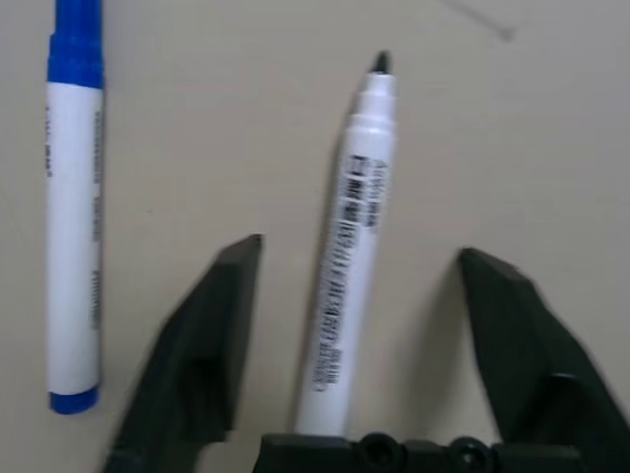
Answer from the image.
| the black-tipped white marker located at x=348, y=266 distance from viewpoint (centimeters) | 13.7 |
| depth reading for the surface at x=195, y=336 (centimeters) | 8.0 |
| camera-to-surface at x=446, y=264 distance (centimeters) | 14.0 |
| farther target (the surface at x=490, y=438, the surface at x=78, y=114) | surface at x=490, y=438 |
| d(the surface at x=446, y=264, the black-tipped white marker located at x=348, y=266) (centimeters) | 3.2 |
| the surface at x=10, y=66 depth value (centimeters) | 13.7 |
| camera range to the surface at x=189, y=274 (centimeters) | 14.7 |
| the surface at x=339, y=401 to the surface at x=78, y=114 dist (centimeters) | 12.1 |
